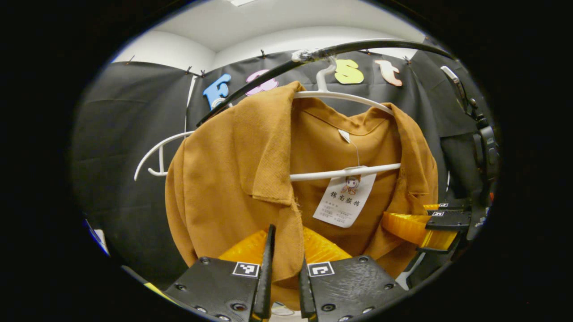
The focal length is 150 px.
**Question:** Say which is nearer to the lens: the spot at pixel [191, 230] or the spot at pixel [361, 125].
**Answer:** The spot at pixel [191, 230], I think.

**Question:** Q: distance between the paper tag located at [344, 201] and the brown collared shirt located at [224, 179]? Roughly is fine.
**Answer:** Roughly 5 inches.

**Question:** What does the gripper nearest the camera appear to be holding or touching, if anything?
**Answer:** The front edge of a garment

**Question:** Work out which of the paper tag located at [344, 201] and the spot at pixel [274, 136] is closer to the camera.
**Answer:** The nearer one is the spot at pixel [274, 136].

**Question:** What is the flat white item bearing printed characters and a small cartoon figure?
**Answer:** A clothing tag

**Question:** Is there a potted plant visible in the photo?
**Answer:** No, there is no potted plant visible.

